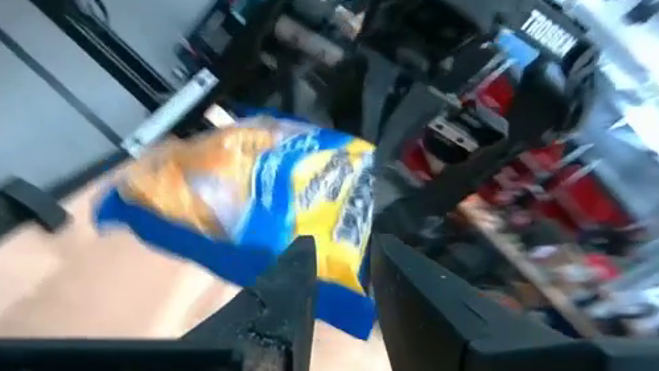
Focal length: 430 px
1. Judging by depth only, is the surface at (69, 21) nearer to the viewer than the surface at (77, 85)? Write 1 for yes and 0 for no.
1
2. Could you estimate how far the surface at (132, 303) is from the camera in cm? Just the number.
37.1
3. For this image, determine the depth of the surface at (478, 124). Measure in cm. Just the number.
32.1
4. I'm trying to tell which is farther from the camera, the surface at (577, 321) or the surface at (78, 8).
surface at (577, 321)
